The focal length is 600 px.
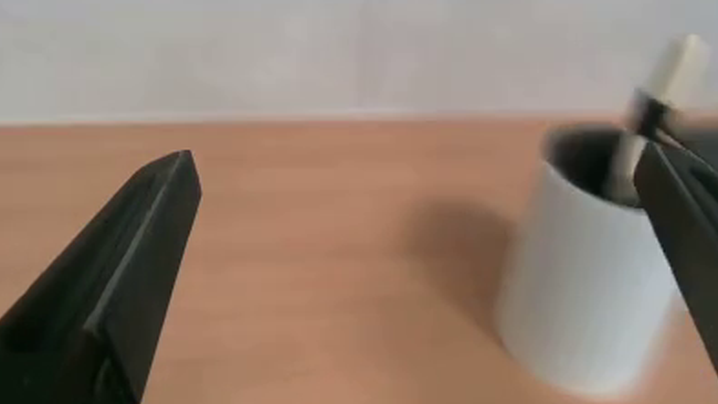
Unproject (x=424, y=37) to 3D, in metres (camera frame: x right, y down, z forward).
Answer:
(0.098, -0.247, 0.884)

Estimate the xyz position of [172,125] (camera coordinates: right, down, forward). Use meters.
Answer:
(-0.273, -0.113, 0.873)

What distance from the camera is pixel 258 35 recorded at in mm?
843

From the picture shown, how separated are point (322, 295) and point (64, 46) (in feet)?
1.690

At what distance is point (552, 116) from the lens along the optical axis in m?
0.991

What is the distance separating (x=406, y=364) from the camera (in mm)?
540

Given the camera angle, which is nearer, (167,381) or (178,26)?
(167,381)

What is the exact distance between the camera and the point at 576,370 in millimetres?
493

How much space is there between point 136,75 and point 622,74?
776mm

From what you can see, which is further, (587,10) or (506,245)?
(587,10)

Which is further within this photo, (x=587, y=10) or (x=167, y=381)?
(x=587, y=10)

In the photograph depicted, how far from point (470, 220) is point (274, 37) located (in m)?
0.384

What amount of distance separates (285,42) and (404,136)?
22.1 centimetres

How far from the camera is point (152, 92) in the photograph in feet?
2.849

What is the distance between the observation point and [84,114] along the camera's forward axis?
87.0 centimetres

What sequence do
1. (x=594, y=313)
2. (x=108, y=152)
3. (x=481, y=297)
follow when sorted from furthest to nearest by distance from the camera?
(x=108, y=152) > (x=481, y=297) > (x=594, y=313)

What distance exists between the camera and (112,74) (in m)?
0.843

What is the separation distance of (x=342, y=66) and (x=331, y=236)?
32.0 centimetres

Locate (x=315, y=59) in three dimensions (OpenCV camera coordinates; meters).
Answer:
(-0.065, -0.212, 0.878)

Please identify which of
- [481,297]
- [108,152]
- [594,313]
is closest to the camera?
[594,313]

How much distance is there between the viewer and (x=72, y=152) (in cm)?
79.2

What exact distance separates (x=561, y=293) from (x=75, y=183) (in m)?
0.583

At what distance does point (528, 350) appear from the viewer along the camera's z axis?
51.5 cm
